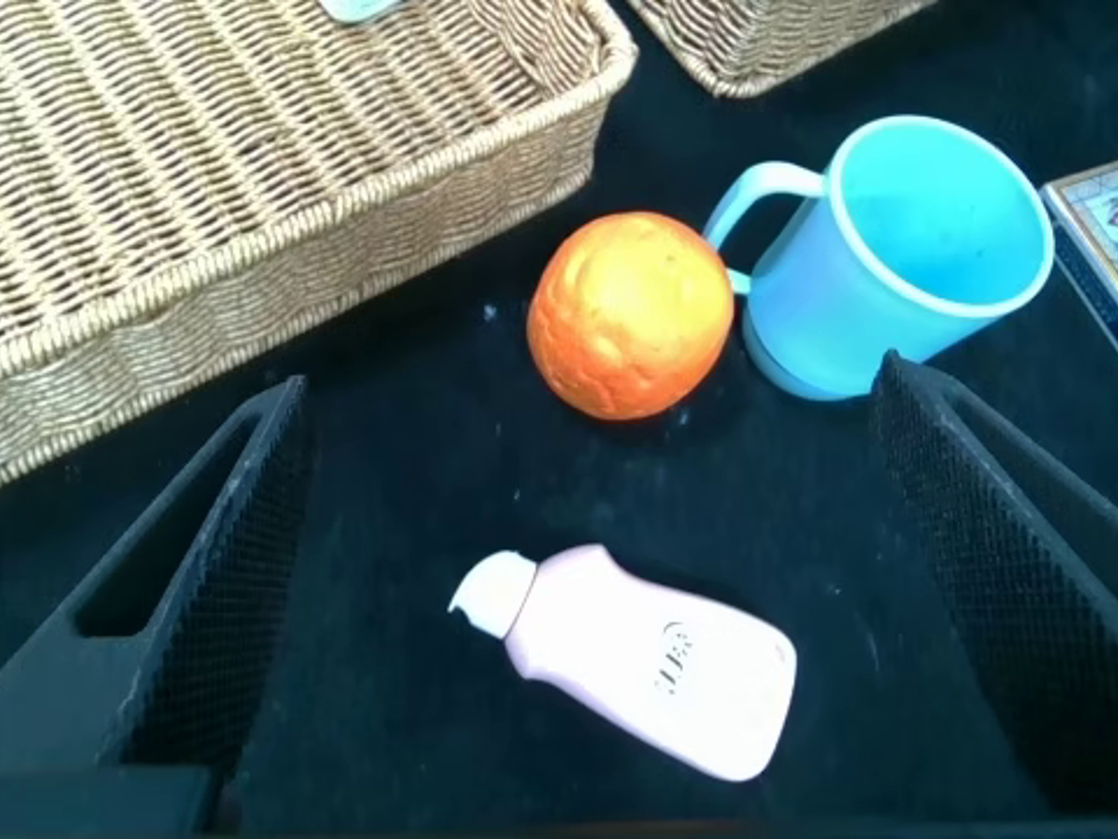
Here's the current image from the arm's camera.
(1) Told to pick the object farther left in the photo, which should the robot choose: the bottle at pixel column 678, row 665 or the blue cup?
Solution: the bottle
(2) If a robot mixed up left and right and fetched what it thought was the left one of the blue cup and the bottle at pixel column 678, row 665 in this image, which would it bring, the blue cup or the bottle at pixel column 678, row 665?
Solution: the blue cup
